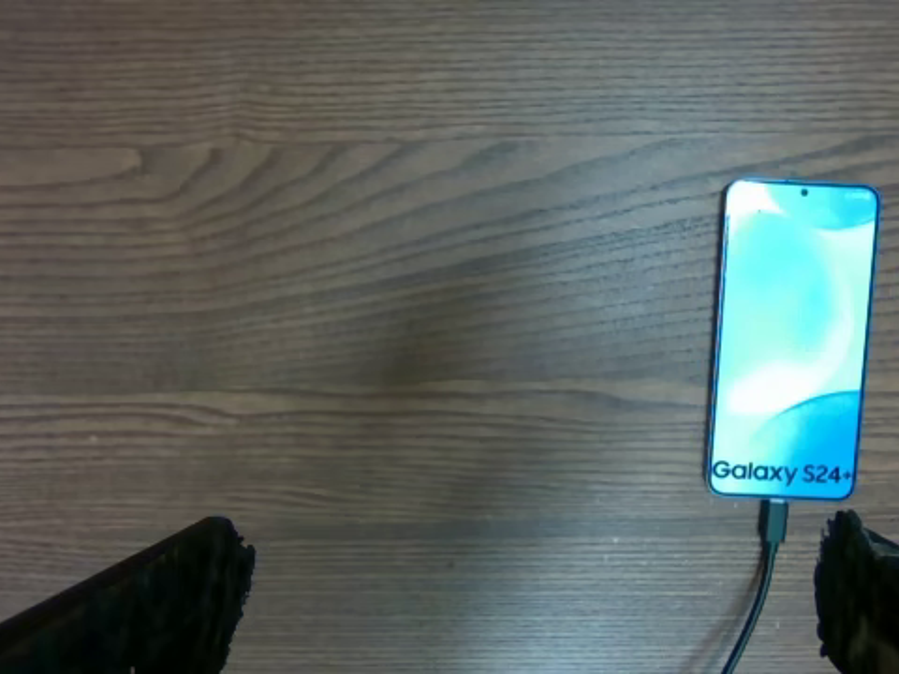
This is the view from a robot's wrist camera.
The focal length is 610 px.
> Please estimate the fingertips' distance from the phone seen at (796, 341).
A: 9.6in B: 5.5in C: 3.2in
A
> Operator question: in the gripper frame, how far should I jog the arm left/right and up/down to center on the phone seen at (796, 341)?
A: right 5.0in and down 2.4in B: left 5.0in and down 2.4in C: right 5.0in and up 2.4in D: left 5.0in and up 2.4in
A
